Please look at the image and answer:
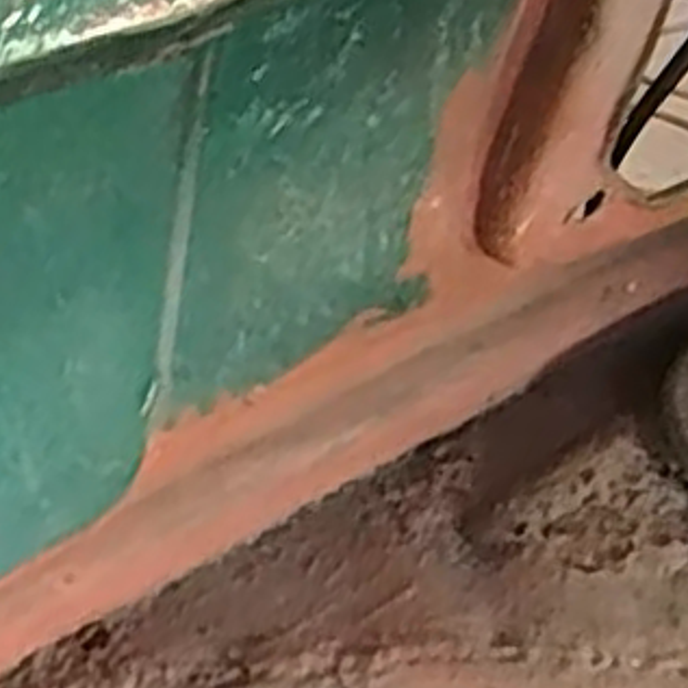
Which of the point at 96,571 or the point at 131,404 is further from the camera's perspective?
the point at 96,571

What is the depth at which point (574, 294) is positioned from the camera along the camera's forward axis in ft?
1.441

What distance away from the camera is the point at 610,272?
0.443 metres

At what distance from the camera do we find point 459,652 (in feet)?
1.194

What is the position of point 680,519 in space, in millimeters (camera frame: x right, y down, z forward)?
(95, 50, 393)

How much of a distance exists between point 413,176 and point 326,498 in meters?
0.106

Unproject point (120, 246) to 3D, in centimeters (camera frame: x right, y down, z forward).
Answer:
(-4.5, -2.0, 28.1)

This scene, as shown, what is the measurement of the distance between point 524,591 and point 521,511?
1.10 inches

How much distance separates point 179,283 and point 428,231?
0.268 feet

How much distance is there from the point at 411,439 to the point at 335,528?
3.8 cm

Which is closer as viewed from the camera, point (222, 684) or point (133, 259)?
point (133, 259)

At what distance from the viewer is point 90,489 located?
31.7cm

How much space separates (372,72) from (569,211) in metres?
0.078

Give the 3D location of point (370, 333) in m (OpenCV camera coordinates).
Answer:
(0.007, -0.003, 0.382)

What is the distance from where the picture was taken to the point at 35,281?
0.272 m

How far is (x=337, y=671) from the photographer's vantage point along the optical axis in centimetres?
36.2

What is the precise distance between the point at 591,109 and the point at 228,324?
0.103m

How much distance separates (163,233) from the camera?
0.952 feet

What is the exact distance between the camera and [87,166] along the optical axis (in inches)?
10.18

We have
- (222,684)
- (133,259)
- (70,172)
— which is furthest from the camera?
(222,684)

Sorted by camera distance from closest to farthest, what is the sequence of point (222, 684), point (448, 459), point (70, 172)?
point (70, 172) < point (222, 684) < point (448, 459)

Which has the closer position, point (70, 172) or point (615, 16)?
point (70, 172)

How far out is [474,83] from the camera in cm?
34.1
